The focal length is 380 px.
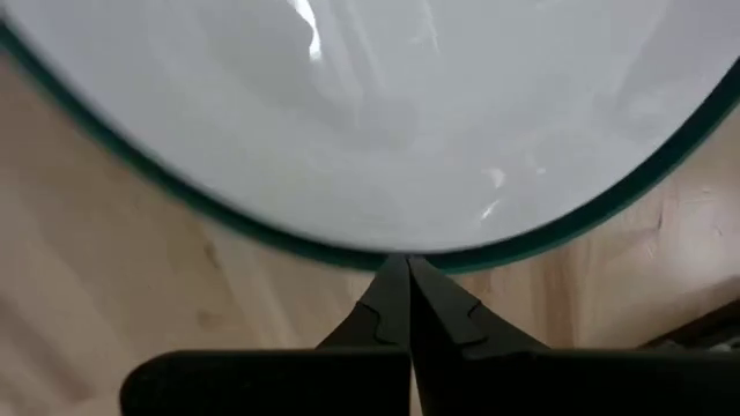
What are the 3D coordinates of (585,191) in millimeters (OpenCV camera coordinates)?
(104, -9, 186)

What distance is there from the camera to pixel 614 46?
157mm

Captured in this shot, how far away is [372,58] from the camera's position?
13.2 cm

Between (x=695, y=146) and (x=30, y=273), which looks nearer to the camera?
(x=30, y=273)

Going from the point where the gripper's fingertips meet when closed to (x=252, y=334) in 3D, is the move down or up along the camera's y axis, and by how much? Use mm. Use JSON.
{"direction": "down", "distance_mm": 34}

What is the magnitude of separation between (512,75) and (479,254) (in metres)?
0.081

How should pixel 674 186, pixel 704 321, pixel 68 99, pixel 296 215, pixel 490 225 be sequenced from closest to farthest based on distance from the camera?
pixel 68 99, pixel 296 215, pixel 490 225, pixel 674 186, pixel 704 321

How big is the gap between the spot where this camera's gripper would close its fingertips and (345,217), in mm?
52

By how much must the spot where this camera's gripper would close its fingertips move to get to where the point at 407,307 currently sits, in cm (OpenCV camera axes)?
(-0.5, 0.1, -3.7)

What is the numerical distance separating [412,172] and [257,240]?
0.067 meters

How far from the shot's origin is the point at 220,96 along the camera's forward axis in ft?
0.399

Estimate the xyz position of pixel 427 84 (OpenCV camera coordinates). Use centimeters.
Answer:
(1.9, -4.7, 14.3)

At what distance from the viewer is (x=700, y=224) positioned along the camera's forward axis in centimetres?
22.0

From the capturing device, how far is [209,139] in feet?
0.409

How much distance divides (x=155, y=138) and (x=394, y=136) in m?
0.083

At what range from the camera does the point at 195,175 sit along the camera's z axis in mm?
127

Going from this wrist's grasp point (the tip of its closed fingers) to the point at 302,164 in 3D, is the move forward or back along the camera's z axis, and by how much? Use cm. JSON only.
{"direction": "forward", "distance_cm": 3.0}

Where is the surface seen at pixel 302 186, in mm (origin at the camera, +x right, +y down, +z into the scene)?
(-28, -8, 142)

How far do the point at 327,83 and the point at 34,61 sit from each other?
8.3 cm

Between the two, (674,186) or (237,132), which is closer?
(237,132)

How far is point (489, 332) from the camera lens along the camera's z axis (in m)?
0.064

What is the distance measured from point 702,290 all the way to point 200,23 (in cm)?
32.2

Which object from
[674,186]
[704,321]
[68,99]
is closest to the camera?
[68,99]

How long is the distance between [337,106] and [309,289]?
2.96 inches

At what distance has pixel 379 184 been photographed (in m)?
0.153

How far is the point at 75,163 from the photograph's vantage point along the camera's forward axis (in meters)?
0.115

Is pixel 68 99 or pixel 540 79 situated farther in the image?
pixel 540 79
